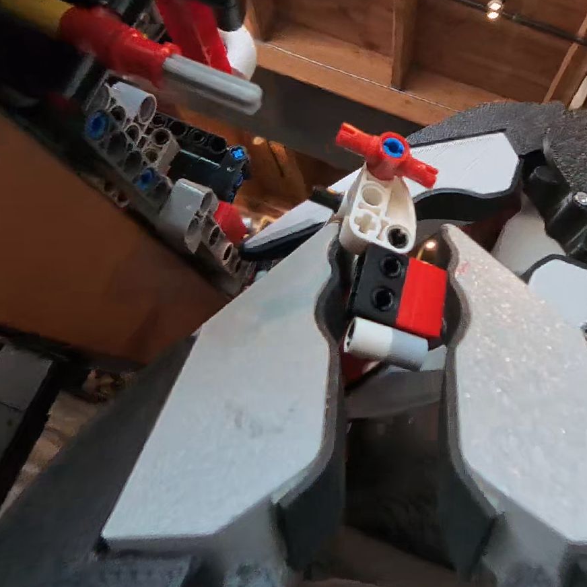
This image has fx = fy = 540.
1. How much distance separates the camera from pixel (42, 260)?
approx. 0.111 m
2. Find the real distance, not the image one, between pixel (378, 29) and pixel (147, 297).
approx. 4.555 m
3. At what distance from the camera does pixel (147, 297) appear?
approx. 0.148 m
